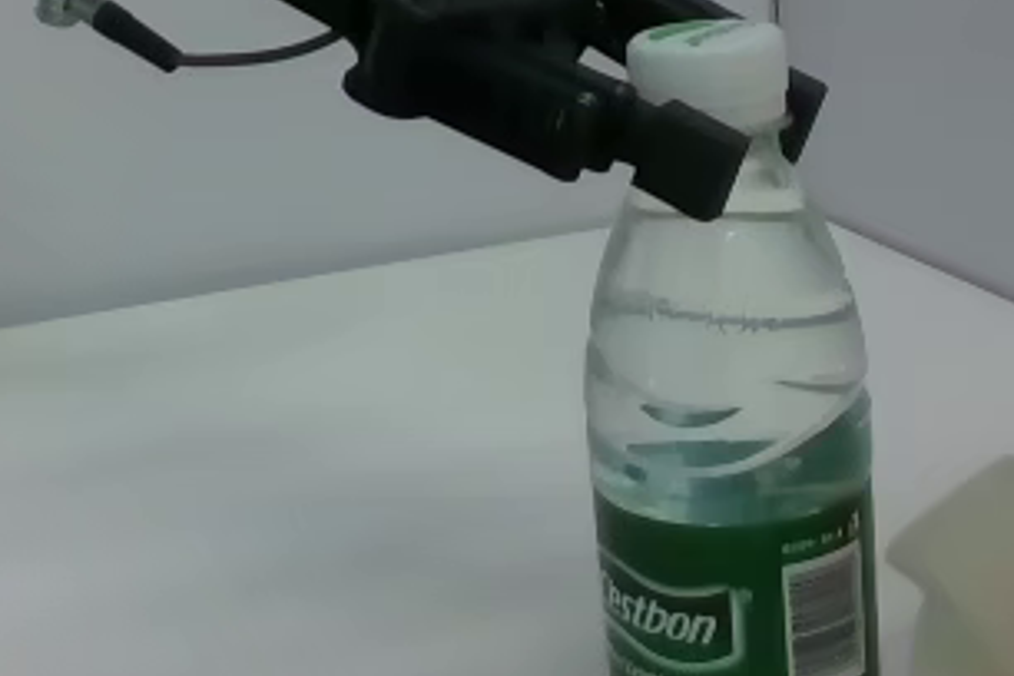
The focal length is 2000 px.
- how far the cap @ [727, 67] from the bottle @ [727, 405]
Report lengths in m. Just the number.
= 0.070
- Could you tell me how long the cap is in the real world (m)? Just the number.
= 0.031
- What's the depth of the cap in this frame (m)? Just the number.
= 0.403
